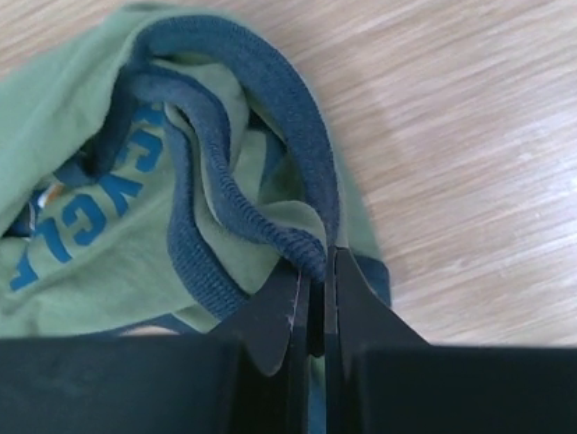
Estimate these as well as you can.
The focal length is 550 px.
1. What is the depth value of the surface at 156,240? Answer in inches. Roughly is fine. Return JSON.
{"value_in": 11}
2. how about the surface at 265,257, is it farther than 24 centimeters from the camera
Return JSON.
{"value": false}
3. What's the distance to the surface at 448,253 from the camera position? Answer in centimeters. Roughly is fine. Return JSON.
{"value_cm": 26}
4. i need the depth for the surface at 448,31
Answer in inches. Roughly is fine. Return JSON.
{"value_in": 10}
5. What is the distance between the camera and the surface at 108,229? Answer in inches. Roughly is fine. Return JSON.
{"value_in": 11}
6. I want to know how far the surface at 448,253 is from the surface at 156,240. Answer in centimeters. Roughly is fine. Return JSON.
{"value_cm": 14}
